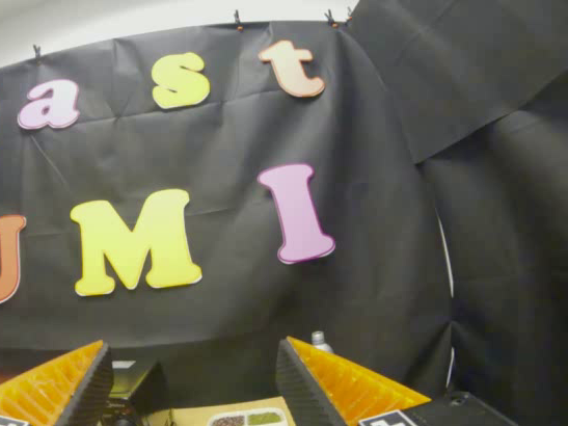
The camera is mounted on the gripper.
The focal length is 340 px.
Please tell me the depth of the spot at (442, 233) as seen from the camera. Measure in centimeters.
~96 cm
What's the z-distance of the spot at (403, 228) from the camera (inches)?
~37 in
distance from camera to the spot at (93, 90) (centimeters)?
~92 cm
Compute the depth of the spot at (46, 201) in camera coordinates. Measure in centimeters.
~80 cm
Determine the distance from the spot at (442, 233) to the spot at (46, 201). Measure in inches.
~47 in
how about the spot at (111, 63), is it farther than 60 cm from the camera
yes
